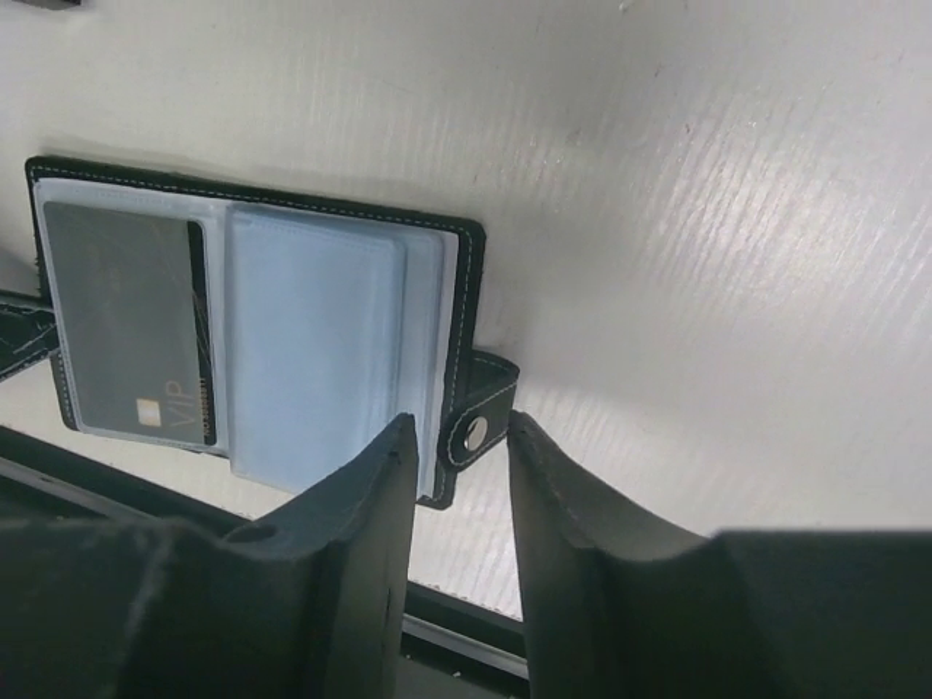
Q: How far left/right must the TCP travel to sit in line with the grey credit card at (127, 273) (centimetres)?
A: 11.7 cm left.
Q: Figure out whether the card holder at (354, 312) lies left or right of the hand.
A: Left.
